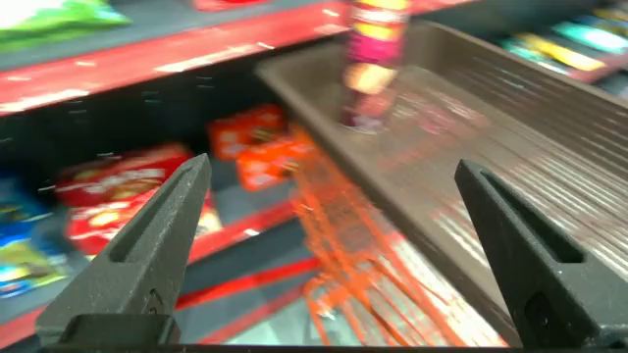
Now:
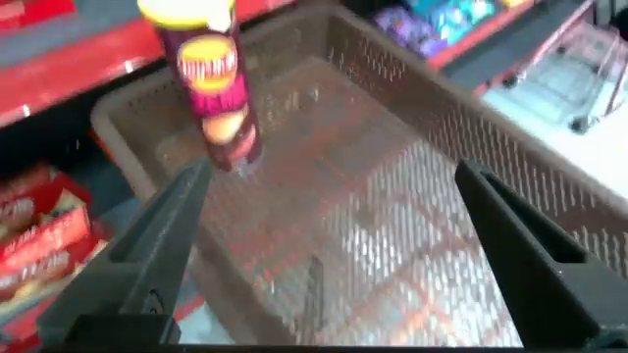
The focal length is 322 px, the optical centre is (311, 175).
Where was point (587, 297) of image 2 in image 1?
on the gripper
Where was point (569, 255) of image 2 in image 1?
on the gripper
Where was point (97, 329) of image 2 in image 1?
on the gripper
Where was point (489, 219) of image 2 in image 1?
on the gripper
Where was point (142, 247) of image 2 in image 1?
on the gripper
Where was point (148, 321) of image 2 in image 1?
on the gripper
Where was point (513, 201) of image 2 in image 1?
on the gripper
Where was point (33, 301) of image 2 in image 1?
hidden
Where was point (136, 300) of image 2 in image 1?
on the gripper
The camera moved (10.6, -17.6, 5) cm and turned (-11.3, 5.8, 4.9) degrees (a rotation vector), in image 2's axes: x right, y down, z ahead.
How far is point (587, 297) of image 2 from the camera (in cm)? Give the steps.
Match in image 1: it moves with the camera, so can't triangulate
Depth ≈ 6.6 cm
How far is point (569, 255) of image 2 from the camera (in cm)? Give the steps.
Match in image 1: it moves with the camera, so can't triangulate
Depth ≈ 7.9 cm
